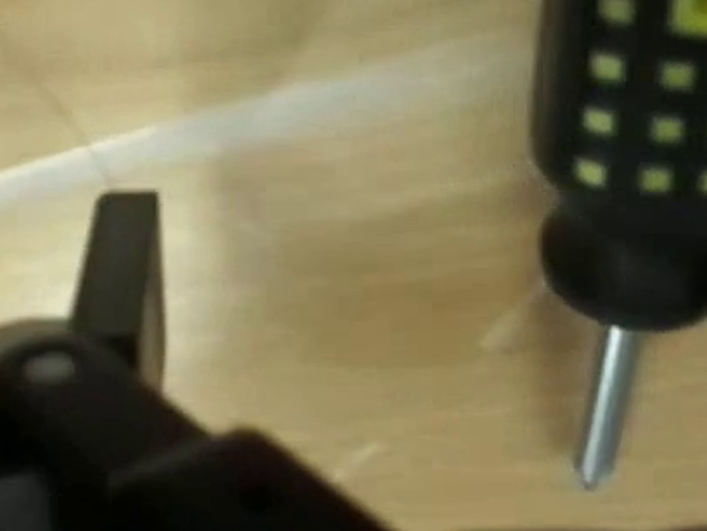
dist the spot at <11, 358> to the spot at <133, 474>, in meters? 0.027 meters.
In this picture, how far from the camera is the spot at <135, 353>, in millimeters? 129 millimeters.
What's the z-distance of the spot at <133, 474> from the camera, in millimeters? 94 millimeters.
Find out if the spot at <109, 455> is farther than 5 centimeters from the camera Yes.
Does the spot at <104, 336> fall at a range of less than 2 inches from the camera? No.
